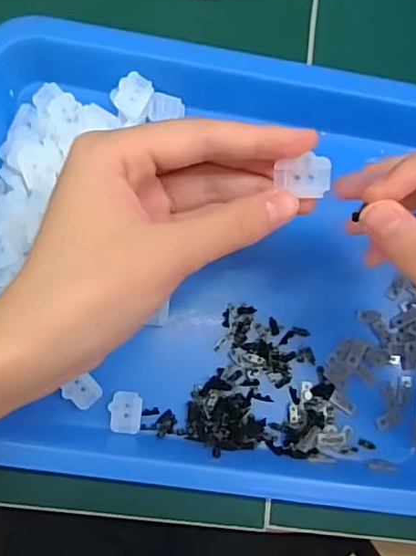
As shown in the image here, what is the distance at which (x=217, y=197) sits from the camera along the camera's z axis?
0.238m

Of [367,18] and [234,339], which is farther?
[367,18]

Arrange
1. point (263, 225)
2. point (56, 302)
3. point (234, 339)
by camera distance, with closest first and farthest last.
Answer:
point (56, 302) < point (263, 225) < point (234, 339)

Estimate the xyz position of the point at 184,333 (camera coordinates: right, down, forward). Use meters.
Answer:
(-0.013, 0.030, 0.292)

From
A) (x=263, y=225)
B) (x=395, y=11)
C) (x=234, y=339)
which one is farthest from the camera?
(x=395, y=11)

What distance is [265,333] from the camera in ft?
0.985

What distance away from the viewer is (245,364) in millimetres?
295

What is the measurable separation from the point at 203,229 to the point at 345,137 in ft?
0.553

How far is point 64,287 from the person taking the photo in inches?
7.33

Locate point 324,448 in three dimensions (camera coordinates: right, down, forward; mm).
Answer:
(62, 92, 293)

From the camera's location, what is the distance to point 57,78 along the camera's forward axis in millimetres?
299

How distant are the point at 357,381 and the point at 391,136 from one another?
0.461 ft

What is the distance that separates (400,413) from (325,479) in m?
0.059

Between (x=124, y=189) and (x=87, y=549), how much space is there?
39.5 cm

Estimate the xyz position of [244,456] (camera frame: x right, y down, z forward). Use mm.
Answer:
(19, 93, 280)

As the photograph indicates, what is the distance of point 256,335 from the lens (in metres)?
0.299

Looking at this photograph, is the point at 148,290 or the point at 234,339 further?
the point at 234,339

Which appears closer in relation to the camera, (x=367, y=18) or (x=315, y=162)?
(x=315, y=162)

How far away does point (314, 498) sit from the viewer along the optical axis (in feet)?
0.904

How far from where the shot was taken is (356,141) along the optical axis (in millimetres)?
338

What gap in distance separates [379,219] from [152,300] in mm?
93

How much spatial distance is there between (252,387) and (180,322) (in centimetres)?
5.2

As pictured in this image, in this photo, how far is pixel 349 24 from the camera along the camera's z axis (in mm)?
485
